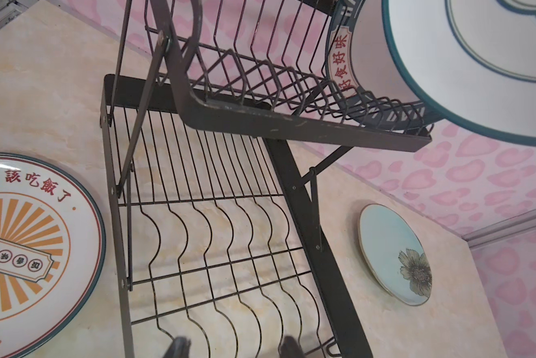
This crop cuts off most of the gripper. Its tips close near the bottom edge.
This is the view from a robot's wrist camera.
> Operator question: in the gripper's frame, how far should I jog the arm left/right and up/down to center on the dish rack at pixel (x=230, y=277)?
Left by 0.004 meters, down by 0.172 meters.
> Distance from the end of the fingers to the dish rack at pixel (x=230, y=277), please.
0.281 meters.
